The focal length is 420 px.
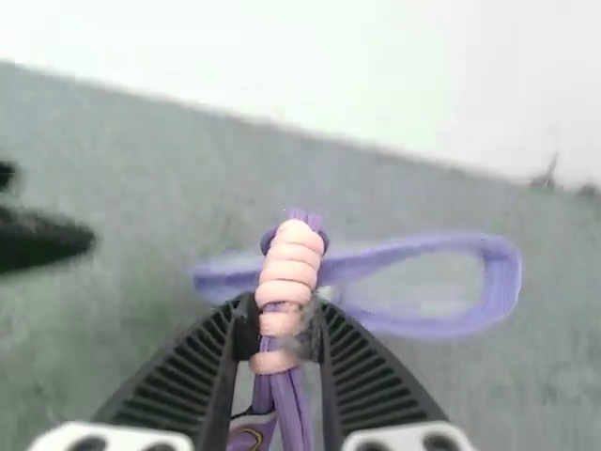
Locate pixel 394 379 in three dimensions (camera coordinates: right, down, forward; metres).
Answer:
(0.018, 0.033, 0.091)

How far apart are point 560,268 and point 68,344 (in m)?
0.496

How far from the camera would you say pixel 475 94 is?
0.518m

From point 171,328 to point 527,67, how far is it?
47.5 cm

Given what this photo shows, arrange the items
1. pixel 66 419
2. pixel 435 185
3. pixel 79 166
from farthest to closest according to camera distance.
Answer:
pixel 435 185 > pixel 79 166 > pixel 66 419

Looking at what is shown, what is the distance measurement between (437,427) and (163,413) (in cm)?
5.0

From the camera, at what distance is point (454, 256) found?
0.458 m

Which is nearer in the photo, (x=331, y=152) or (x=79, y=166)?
(x=79, y=166)

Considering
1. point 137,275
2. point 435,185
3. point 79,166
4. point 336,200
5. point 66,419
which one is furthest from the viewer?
point 435,185

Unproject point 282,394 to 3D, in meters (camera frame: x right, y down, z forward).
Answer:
(-0.008, 0.049, 0.123)

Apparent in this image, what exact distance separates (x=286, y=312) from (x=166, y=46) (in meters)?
0.457

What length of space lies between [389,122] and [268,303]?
46.0 centimetres

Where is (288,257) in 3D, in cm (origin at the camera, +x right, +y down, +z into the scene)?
(-0.7, 1.1, 14.2)

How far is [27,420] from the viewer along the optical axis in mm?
257

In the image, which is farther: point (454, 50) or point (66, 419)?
point (454, 50)

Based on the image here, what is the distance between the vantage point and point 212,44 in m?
0.485

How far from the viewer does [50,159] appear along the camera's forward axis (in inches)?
16.26

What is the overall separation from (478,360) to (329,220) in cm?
19.3

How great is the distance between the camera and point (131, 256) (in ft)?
1.176

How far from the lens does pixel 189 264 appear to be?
1.202ft

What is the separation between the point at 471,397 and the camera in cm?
34.4

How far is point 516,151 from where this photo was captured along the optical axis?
0.574 meters

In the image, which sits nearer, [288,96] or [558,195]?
[288,96]
